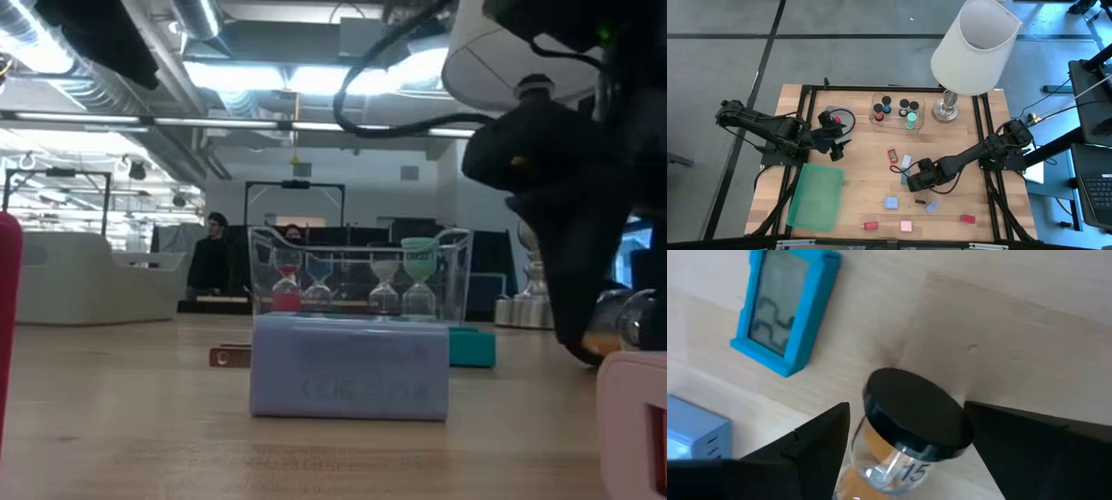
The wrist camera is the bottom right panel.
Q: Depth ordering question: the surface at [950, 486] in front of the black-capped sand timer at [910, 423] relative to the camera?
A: no
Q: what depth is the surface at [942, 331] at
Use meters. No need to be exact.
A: 0.10 m
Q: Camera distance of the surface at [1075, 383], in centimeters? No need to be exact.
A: 9 cm
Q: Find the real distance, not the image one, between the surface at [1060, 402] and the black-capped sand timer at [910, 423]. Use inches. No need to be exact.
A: 3 in
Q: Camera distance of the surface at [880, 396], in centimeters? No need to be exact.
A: 9 cm
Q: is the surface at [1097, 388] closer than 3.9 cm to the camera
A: no
